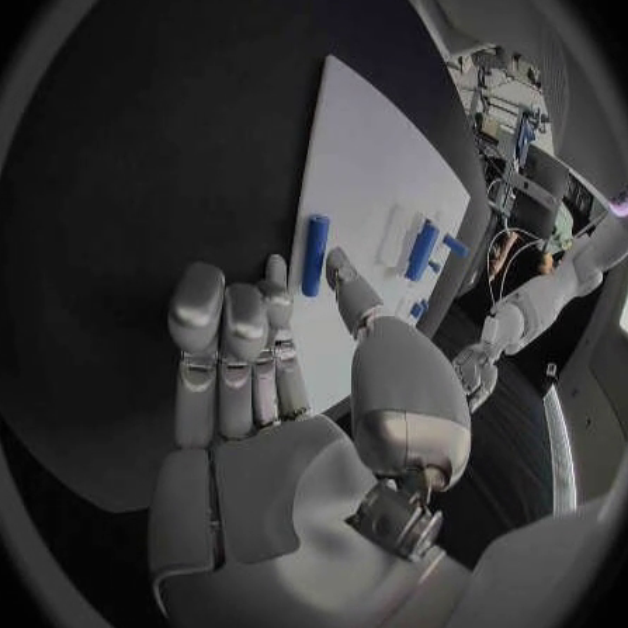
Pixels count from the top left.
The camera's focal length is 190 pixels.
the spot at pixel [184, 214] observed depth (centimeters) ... 8.6
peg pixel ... [316, 253]
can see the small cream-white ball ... no
